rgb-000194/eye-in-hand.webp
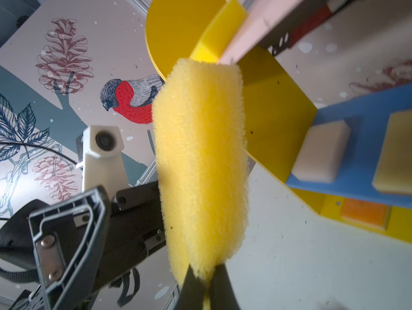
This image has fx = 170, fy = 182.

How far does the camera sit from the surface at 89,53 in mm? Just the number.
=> 618
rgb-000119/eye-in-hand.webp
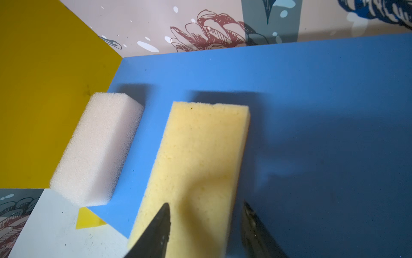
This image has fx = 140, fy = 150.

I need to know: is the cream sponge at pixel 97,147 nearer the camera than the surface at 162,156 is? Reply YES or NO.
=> NO
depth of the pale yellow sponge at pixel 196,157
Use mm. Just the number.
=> 110
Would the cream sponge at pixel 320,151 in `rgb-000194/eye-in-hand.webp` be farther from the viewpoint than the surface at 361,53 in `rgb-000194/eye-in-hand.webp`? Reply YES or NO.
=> NO
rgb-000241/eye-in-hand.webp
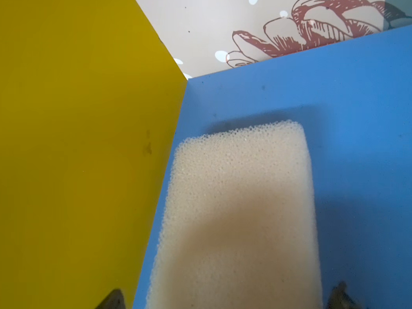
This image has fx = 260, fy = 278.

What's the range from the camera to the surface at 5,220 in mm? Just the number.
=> 99
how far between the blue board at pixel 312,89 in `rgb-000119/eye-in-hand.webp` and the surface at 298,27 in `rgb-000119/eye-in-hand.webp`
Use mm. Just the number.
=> 178
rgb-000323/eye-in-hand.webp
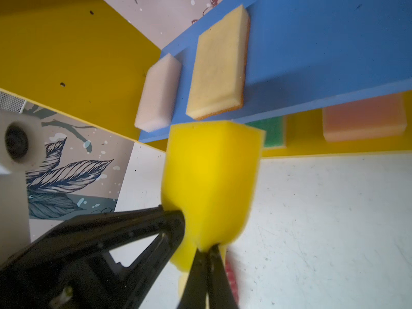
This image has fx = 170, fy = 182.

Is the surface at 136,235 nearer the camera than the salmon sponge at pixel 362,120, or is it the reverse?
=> surface at 136,235
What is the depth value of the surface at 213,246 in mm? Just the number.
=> 89
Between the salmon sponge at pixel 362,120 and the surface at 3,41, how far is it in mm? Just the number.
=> 433
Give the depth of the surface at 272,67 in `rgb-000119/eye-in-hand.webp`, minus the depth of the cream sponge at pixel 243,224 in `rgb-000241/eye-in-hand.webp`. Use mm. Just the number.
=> 21
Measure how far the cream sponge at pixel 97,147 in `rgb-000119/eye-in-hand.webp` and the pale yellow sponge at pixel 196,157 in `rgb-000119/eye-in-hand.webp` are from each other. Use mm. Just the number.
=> 113
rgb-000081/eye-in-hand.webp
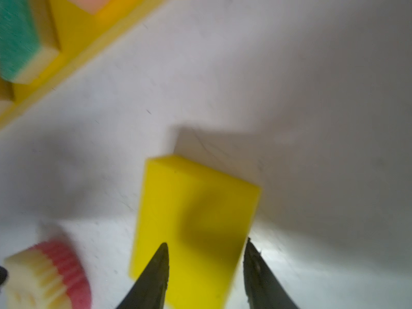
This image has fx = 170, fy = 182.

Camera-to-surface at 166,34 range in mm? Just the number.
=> 126
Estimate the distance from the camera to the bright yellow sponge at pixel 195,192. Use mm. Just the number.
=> 97
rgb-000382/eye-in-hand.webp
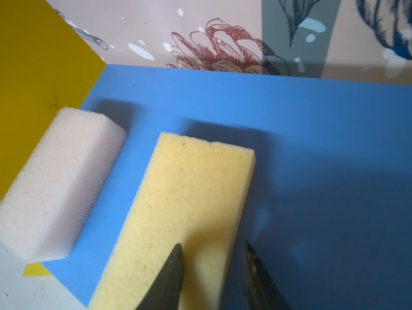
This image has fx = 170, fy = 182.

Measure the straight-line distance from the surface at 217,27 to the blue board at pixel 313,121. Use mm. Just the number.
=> 222
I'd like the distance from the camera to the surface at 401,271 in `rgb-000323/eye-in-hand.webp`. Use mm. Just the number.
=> 174
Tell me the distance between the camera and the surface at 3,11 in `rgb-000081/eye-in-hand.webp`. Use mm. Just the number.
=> 156
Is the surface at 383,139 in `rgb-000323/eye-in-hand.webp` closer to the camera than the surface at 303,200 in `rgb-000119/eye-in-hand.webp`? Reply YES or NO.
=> NO
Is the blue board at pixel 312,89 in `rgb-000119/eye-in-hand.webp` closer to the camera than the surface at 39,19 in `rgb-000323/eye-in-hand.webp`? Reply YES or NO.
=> YES
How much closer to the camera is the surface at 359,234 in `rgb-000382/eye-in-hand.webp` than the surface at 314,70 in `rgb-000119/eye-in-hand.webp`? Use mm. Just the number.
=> 29
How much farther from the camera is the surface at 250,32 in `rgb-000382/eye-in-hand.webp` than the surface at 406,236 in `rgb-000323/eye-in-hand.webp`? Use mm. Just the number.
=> 65
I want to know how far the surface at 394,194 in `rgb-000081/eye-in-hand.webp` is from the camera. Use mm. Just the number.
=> 84
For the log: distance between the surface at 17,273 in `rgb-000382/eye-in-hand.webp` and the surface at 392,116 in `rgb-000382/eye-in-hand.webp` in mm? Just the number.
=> 577
